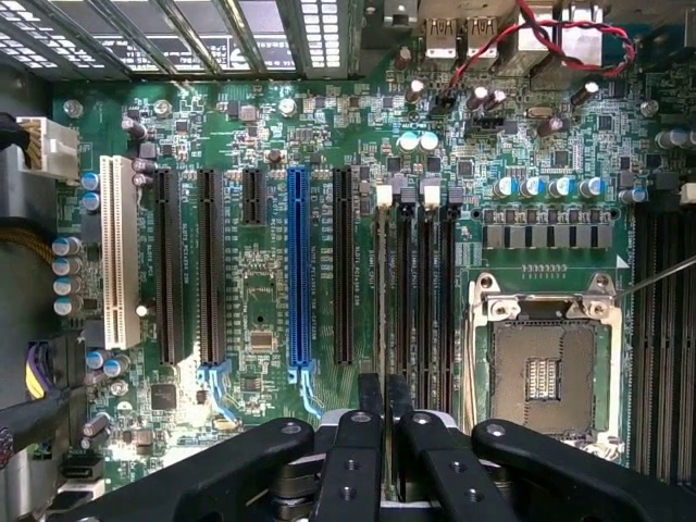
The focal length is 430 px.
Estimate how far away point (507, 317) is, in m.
0.198
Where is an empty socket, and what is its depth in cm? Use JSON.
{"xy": [406, 306], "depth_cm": 19.9}
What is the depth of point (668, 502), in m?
0.074
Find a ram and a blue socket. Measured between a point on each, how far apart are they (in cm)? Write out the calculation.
Ram: at (380, 294), depth: about 19.8 cm
Blue socket: at (297, 271), depth: about 19.5 cm
Gap in the image plane: about 3.9 cm
Depth gap = 19.8 - 19.5 = 0.3 cm
Straight-line distance = sqrt(gap in the image plane^2 + depth gap^2) = sqrt(3.9^2 + 0.3^2) = 3.9 cm
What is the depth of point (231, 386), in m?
0.203
